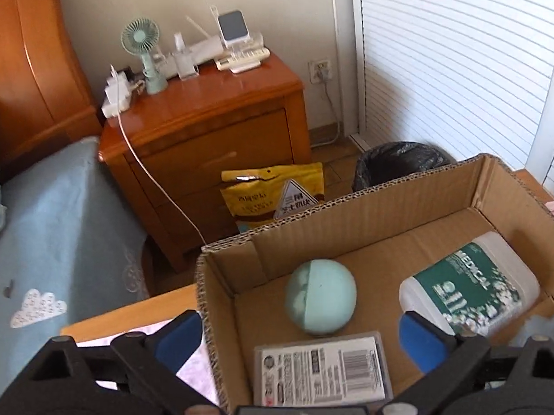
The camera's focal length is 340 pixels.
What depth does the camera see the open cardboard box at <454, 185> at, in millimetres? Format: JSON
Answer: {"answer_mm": 260}
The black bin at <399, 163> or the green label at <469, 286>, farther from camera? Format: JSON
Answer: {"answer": "black bin"}
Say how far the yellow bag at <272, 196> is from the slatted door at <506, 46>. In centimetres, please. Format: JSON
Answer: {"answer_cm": 62.5}
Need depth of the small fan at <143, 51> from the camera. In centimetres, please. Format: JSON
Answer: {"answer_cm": 67.7}
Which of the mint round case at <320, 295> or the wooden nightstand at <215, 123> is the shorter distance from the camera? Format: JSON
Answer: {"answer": "mint round case"}
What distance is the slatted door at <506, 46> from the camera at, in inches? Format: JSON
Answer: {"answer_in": 18.3}
